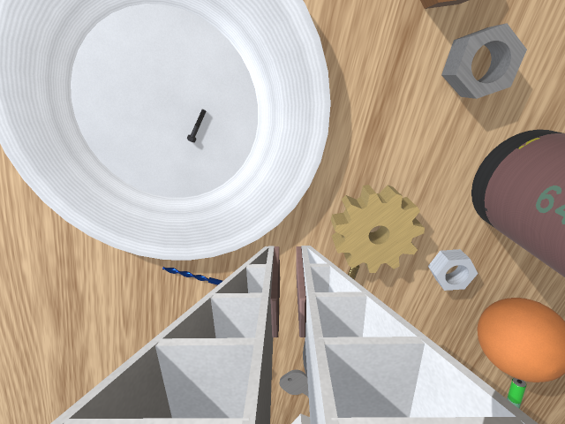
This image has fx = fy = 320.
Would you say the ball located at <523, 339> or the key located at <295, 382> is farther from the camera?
the key

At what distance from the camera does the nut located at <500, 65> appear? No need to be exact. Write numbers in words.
eighteen centimetres

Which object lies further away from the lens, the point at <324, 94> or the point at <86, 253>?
the point at <86, 253>

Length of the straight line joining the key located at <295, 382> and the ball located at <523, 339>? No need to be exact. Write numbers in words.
eighteen centimetres

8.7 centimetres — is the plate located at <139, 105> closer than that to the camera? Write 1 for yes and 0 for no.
0

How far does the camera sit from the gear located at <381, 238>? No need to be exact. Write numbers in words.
twenty-two centimetres

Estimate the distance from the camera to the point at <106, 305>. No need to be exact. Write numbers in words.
twenty-five centimetres

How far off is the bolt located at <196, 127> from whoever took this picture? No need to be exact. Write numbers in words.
nineteen centimetres

